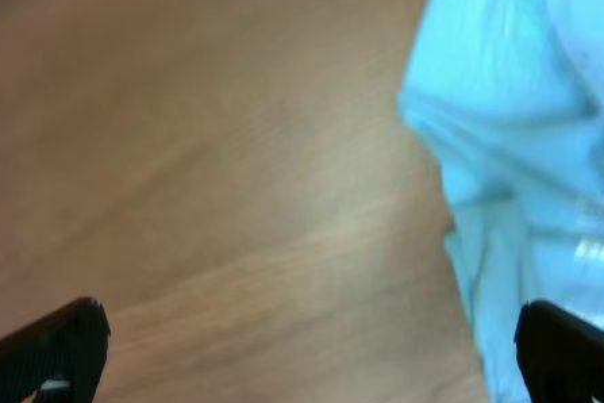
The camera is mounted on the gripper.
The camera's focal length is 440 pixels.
left/right shift for the cloth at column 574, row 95 (cm) = right by 21.2
forward end effector travel left to the cloth (cm) = 27.3
